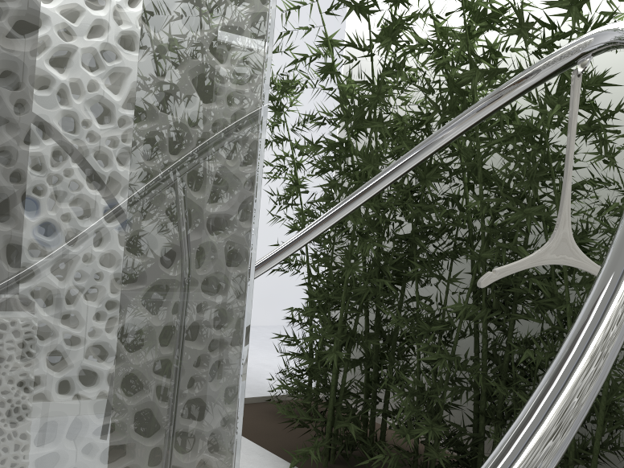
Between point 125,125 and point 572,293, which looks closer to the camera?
point 125,125

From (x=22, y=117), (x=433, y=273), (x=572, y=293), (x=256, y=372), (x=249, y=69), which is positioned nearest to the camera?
(x=22, y=117)

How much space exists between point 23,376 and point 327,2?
968 cm

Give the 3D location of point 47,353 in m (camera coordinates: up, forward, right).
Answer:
(-0.24, 1.39, -0.52)

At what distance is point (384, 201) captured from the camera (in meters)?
4.56

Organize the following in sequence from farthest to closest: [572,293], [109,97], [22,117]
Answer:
[572,293] → [109,97] → [22,117]

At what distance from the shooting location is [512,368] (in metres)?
3.95

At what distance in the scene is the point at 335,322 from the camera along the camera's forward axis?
4405mm

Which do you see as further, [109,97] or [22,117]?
[109,97]

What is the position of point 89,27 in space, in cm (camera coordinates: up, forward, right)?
(41, 141, -44)

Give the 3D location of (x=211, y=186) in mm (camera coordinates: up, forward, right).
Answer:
(107, 1588, -224)

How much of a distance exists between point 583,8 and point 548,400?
13.6 feet

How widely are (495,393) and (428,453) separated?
547 mm

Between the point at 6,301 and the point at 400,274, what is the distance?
3453mm

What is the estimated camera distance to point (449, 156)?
428 cm

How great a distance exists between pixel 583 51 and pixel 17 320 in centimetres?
141

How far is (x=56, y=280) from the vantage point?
139cm

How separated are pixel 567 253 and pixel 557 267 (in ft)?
7.18

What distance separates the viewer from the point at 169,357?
155 centimetres

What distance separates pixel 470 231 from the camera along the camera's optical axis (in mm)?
4289

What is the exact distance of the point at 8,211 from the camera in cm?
133

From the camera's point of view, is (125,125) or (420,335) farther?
(420,335)

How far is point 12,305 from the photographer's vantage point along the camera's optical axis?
135 cm
